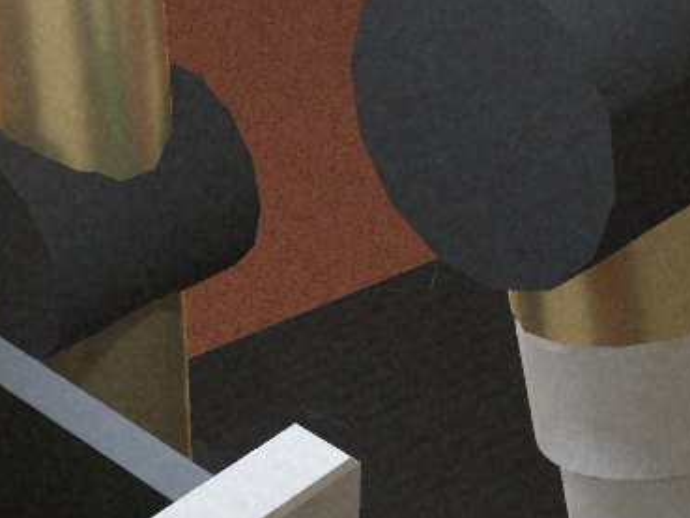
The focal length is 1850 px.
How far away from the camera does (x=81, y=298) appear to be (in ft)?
2.376

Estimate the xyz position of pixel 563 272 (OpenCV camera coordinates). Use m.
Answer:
(0.057, 0.004, 0.493)

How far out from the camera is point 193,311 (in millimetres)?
2143

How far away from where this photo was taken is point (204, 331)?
6.924 ft

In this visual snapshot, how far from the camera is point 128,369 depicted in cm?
78.2

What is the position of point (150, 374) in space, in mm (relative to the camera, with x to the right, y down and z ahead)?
(-83, 50, 790)

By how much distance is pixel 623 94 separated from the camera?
464 millimetres

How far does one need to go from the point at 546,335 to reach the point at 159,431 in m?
0.314

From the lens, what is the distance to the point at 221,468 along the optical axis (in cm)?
88.9

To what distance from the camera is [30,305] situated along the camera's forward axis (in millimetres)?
738

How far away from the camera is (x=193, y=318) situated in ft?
6.992

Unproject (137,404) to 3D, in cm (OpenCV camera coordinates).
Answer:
(-9.0, 6.3, 79.5)

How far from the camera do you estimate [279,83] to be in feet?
8.527
